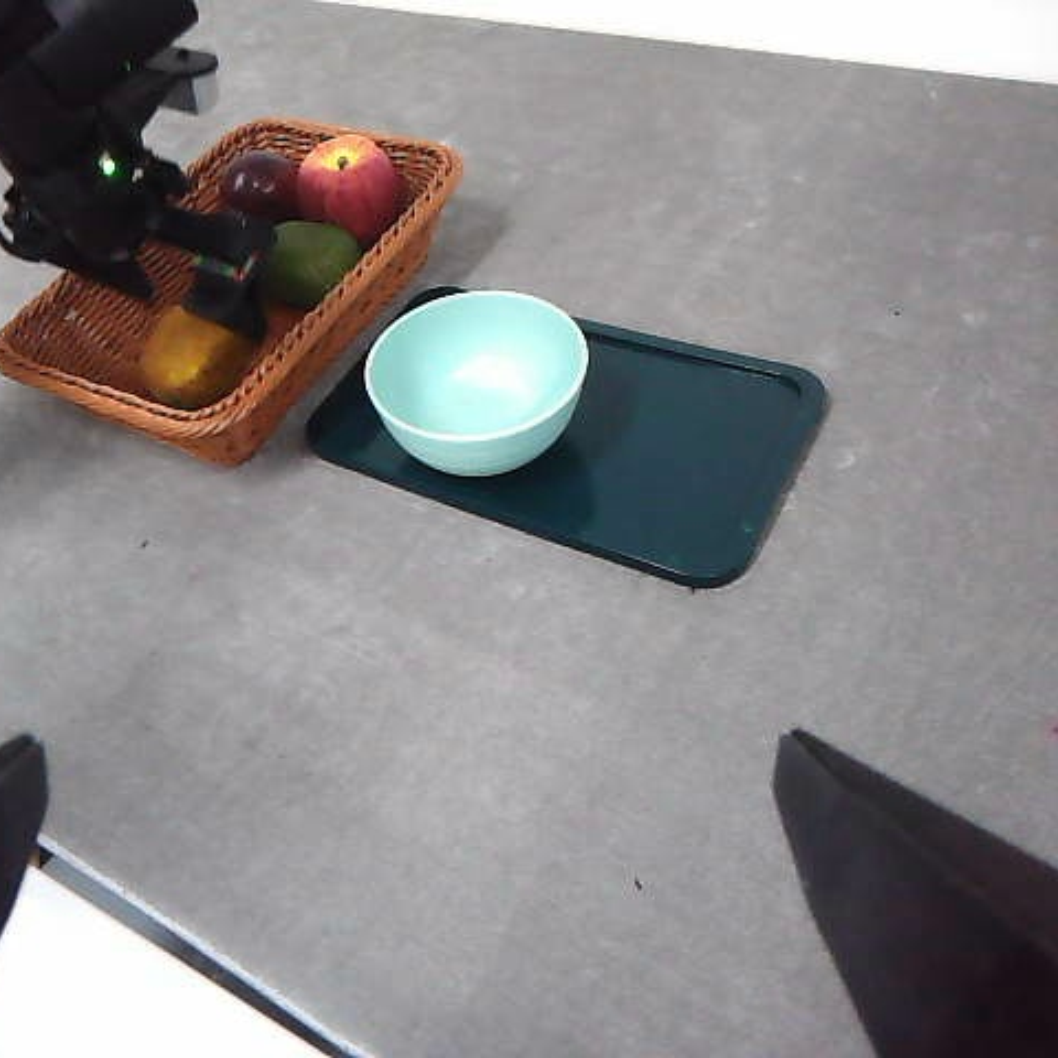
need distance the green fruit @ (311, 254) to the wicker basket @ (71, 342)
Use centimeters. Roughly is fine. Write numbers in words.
Seventeen centimetres

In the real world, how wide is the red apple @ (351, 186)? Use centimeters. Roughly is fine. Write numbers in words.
Seven centimetres

